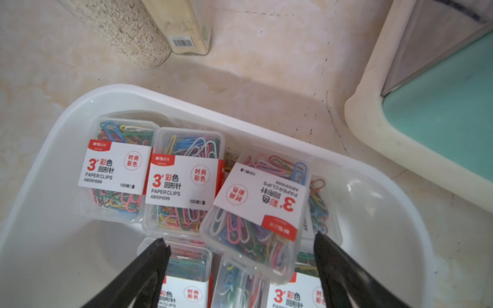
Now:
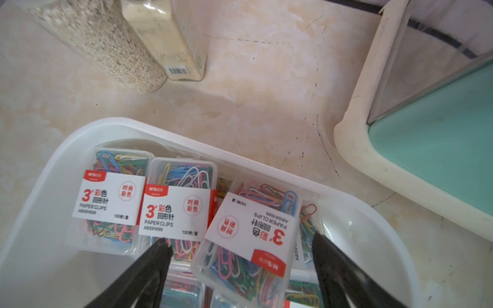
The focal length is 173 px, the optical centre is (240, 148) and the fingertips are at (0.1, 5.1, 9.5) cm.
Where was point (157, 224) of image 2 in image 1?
[164, 193]
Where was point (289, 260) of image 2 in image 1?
[300, 227]
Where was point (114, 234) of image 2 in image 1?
[120, 204]
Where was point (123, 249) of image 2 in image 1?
[130, 219]
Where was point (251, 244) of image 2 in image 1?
[261, 210]
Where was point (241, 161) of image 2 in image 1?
[251, 129]
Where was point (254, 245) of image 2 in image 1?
[264, 211]
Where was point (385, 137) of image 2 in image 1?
[400, 108]
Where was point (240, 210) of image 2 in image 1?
[249, 179]
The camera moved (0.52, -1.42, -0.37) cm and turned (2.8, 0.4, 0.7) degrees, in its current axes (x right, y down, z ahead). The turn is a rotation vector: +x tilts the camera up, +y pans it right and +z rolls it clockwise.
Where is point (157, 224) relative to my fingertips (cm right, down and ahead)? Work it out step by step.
Match in image 1: (164, 193)
Lens distortion: small, but non-square pixels can throw off triangulation
Depth by eye ≈ 12.0 cm
Right of the camera ≈ -5.8 cm
Down from the camera ≈ 4.9 cm
Offset = (right, down, depth) − fingertips = (-5.8, 4.9, 12.0) − (0.1, 5.1, 9.5) = (-5.9, -0.2, 2.5) cm
Between the fingers? no
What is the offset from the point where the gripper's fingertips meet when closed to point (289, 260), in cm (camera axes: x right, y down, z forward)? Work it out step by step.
Match in image 1: (300, 227)
Lens distortion: small, but non-square pixels can throw off triangulation
Depth by eye ≈ 9.5 cm
Right of the camera ≈ 2.7 cm
Down from the camera ≈ 5.7 cm
Offset = (right, down, depth) − fingertips = (2.7, 5.7, 9.5) − (0.1, 5.1, 9.5) = (2.6, 0.6, 0.0) cm
Between the fingers? maybe
